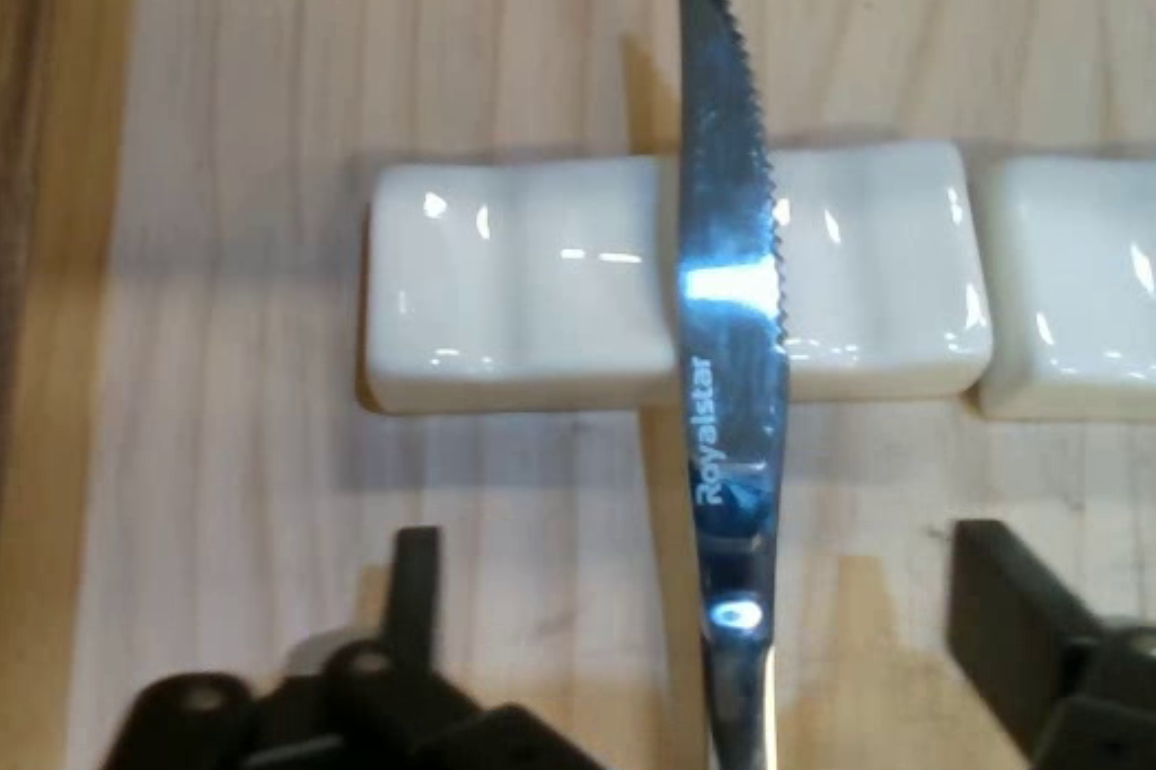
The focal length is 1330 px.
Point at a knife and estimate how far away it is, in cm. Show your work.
Position in the image: (726, 243)
Edge pixels: (680, 368), (786, 363)
Span in pixels = √((786 - 680)² + (368 - 363)²) = 106 px
Actual span ≈ 1.7 cm
Distance from the camera = focal length × actual span / span in pixels = 1330 × 1.7 / 106 = 21.3 cm
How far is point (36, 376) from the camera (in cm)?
25.4
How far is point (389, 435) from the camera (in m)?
0.247
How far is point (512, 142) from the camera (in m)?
0.258
